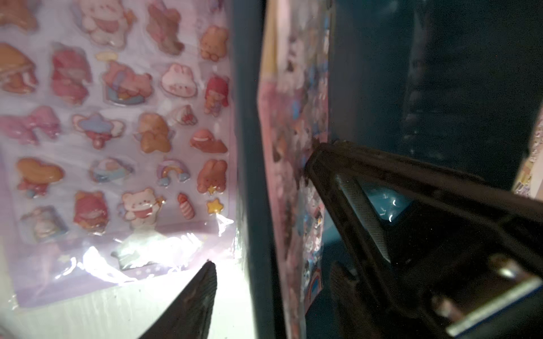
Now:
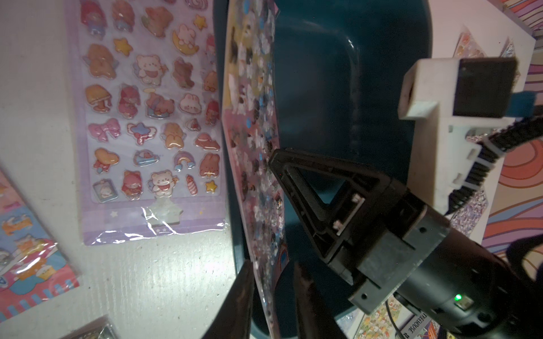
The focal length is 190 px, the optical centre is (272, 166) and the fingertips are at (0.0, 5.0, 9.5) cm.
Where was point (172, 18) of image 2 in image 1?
out of view
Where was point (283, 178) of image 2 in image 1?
[331, 194]
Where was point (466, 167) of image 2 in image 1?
out of view
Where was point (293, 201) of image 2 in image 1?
[348, 236]
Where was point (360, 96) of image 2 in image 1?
[424, 72]
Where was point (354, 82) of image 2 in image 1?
[416, 53]
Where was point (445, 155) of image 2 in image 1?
out of view
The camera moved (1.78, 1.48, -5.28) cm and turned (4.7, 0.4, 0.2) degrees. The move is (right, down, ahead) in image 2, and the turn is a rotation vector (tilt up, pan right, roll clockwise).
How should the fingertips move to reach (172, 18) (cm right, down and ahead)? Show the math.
In image 1: out of view, so can't triangulate
Depth by eye ≈ 13.0 cm
Right of the camera ≈ -6.8 cm
Down from the camera ≈ -9.5 cm
From the fingertips = (right, down, depth) - fingertips = (-6.8, -9.5, 13.0) - (0.0, 5.0, 9.5) = (-6.8, -14.5, 3.5) cm
Between the fingers? no
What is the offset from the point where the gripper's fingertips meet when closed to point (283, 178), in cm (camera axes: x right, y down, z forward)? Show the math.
In image 1: (331, 194)
Lens distortion: small
Without the rotation = (331, 194) rotated by (-4.7, -0.4, -0.2) degrees = (331, 210)
Shift in x = 331 - 283 = 48 px
Pixels from centre = 331 - 272 = 59 px
Depth = (focal length * move right - pixels from centre * move ahead) / shift = (190 * 1.78 - 59 * (-5.28)) / 48 = (338.2 - (-311.52)) / 48 = 649.72 / 48 = 13.5 cm
Right of the camera = (x - centre x) * depth / focal length = (283 - 272) * 13.5 / 190 = 0.8 cm
Down from the camera = (y - centre y) * depth / focal length = (178 - 166) * 13.5 / 190 = 0.9 cm
From the fingertips = (right, down, depth) - fingertips = (0.8, 0.9, 13.5) - (0.0, 5.0, 9.5) = (0.8, -4.1, 4.0) cm
Between the fingers? no
